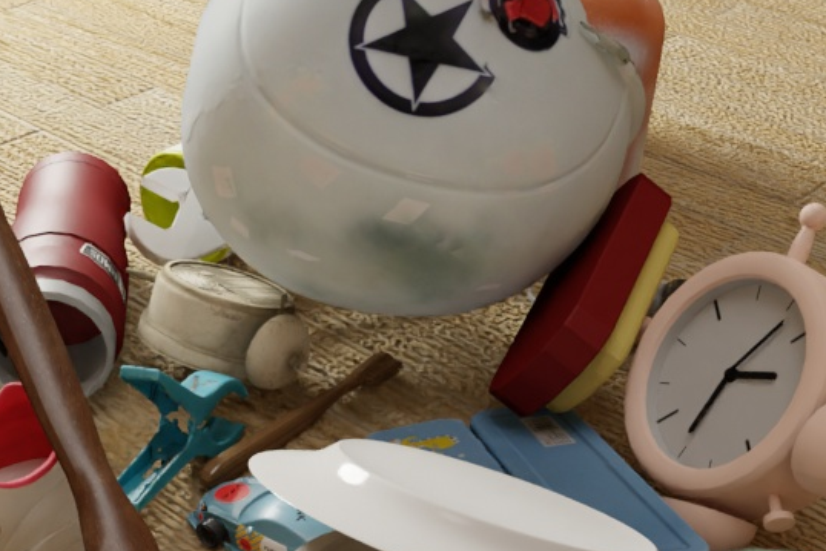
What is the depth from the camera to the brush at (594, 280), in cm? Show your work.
Edges: (647, 176), (518, 415)
True size parallel to the image plane ≈ 15.4 cm
Size in pixels = √((647 - 518)² + (415 - 176)²) = 272 px
Focal length ≈ 1410 px
Depth = focal length · true size / size in pixels = 1410 · 15.4 / 272 = 79.8 cm
